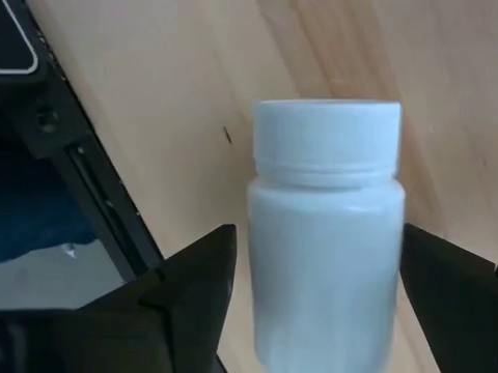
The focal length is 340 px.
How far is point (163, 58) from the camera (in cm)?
10.2
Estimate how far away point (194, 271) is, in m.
0.073
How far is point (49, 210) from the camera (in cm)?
12.1
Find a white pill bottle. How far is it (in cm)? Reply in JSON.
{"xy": [327, 192], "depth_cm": 7.3}
